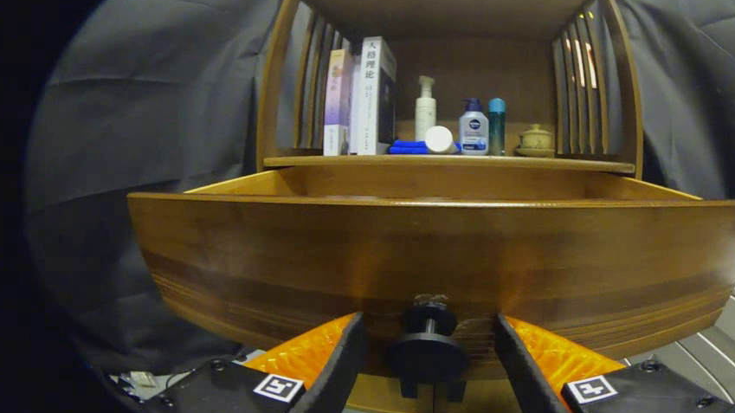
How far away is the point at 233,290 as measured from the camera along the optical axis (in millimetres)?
183

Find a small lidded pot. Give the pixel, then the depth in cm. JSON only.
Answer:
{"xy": [537, 140], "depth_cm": 49.3}

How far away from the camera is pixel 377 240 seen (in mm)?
141

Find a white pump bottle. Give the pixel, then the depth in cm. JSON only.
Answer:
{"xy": [425, 108], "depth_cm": 54.8}

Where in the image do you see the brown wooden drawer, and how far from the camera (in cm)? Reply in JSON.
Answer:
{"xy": [442, 260], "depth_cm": 13.5}

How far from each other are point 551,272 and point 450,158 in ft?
0.779

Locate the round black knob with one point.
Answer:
(426, 351)

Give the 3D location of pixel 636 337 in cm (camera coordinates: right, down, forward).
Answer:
(18.1, 11.2, 11.0)

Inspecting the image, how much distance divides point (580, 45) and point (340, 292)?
0.626m

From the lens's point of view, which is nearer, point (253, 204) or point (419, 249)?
point (419, 249)

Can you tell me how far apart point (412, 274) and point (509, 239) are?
0.053 meters

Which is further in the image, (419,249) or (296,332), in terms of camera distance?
(296,332)

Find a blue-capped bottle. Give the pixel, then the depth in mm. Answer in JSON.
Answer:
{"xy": [473, 128], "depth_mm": 519}

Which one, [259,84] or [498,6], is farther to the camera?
[259,84]

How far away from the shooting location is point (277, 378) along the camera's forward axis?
7.9cm

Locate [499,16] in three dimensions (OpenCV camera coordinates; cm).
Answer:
(25.4, -49.4, 44.6)

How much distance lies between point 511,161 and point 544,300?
23.6cm

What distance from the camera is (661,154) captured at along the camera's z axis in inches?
23.34

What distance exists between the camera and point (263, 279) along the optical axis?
0.170m

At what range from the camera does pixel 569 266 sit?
4.62 inches

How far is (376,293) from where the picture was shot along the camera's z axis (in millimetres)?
149

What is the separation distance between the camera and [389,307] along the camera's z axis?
14.9 cm
